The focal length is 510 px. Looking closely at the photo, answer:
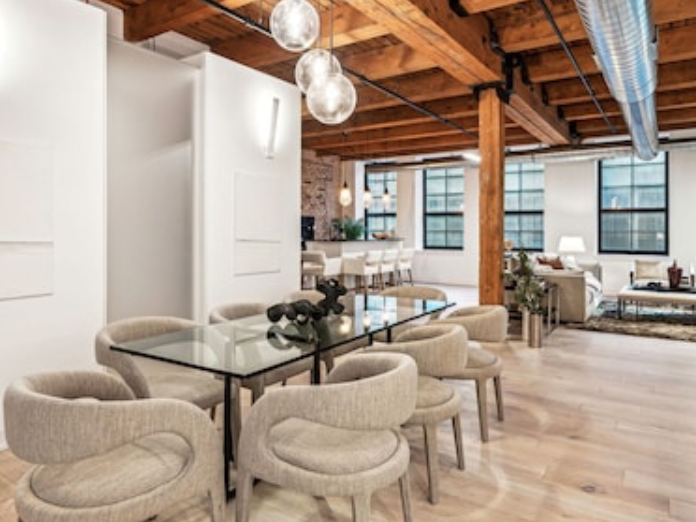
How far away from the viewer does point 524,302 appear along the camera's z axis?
5.63m

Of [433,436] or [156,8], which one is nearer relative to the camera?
[433,436]

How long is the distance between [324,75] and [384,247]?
310 inches

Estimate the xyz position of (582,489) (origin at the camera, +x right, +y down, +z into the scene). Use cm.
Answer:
(116, 113, 262)

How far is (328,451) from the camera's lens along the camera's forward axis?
73.9 inches

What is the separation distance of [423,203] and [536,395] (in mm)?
8806

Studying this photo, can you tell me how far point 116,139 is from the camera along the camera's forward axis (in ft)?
13.5

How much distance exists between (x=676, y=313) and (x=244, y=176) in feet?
23.0

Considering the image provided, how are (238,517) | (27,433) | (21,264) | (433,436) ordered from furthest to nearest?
(21,264)
(433,436)
(238,517)
(27,433)

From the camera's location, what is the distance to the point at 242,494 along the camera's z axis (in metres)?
1.97

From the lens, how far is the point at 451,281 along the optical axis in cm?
1199

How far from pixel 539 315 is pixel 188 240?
12.4ft

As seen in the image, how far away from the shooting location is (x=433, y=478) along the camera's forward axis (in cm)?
244

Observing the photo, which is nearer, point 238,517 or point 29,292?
point 238,517

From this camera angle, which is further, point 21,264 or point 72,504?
point 21,264

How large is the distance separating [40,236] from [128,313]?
1.34 metres

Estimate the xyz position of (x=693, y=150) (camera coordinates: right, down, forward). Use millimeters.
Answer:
(6253, -2025, 9261)

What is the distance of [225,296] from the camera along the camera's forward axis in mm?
4291

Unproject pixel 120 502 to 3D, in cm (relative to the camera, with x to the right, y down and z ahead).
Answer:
(-69, 73, 159)

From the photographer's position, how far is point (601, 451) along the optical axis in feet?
10.0

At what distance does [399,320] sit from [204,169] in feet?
6.88

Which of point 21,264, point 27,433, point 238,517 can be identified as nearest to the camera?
point 27,433

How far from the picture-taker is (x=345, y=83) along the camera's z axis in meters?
3.00
